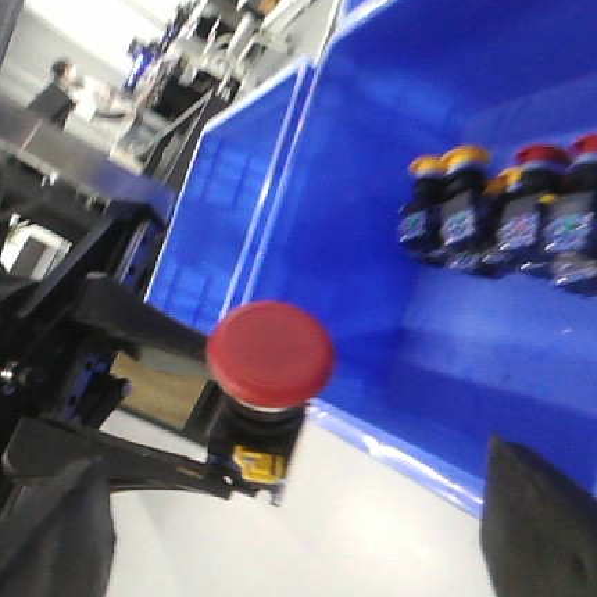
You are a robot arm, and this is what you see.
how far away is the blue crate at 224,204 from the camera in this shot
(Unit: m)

about 1.053 m

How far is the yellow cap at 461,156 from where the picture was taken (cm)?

about 54.0 cm

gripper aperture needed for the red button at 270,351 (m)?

about 0.038 m

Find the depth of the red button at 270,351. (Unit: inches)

about 8.0 in

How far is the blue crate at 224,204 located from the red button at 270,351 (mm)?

about 873 mm

